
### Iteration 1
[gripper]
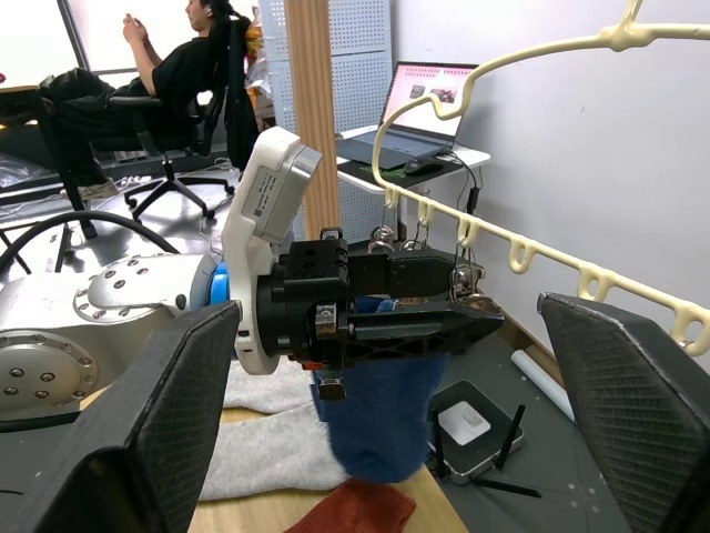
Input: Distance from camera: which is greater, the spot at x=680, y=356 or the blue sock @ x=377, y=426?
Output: the blue sock @ x=377, y=426
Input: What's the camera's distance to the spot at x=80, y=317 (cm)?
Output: 19.5cm

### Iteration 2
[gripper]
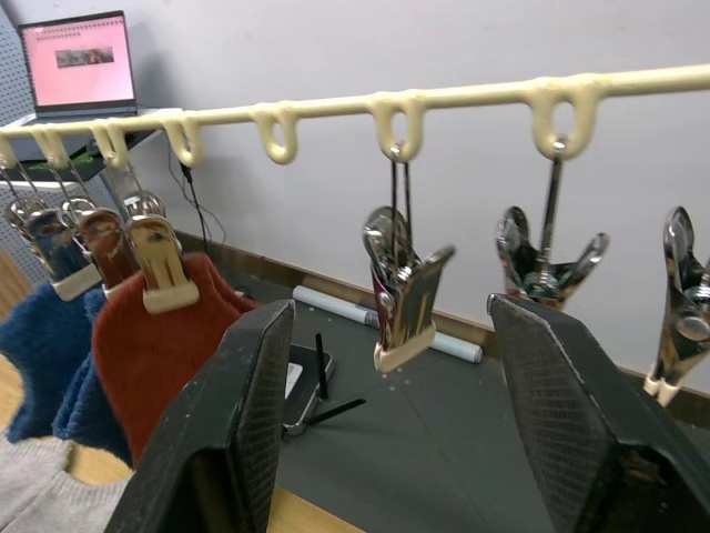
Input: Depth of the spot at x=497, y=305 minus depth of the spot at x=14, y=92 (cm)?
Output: -109.8cm
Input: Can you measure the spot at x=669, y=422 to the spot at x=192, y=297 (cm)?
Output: 18.9cm
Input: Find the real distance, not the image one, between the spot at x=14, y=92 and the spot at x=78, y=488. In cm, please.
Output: 135.9cm

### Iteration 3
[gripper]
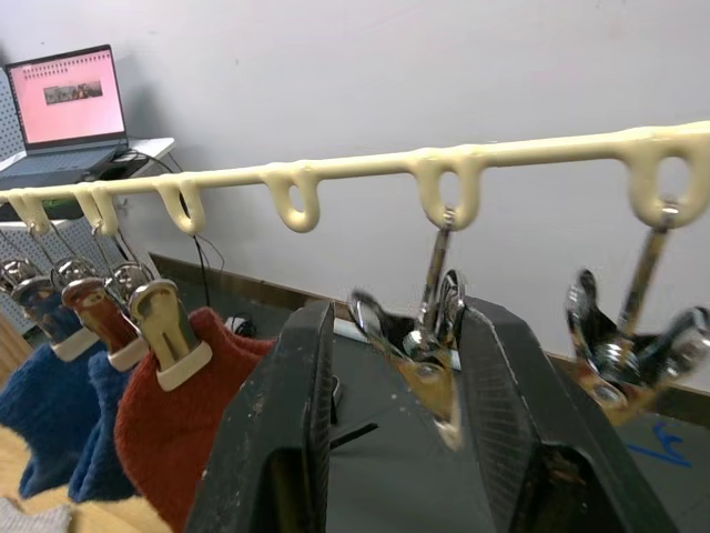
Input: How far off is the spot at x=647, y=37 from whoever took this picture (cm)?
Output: 61.1cm
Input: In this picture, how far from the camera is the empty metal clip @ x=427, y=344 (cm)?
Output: 10.5cm
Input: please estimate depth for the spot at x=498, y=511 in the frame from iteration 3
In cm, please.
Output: 7.1cm
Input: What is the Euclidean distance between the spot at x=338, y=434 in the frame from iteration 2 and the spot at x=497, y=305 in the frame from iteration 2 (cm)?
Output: 101.0cm
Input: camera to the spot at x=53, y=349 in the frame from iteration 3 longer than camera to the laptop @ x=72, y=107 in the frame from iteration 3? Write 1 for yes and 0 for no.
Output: 0
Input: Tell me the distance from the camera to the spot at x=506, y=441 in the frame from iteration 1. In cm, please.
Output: 96.8cm
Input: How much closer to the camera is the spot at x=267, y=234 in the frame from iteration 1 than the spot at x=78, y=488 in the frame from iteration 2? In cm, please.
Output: 10.0cm
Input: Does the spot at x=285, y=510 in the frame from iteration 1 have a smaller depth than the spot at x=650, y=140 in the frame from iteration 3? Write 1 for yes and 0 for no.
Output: 0
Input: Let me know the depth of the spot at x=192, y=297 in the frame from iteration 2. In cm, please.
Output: 20.5cm
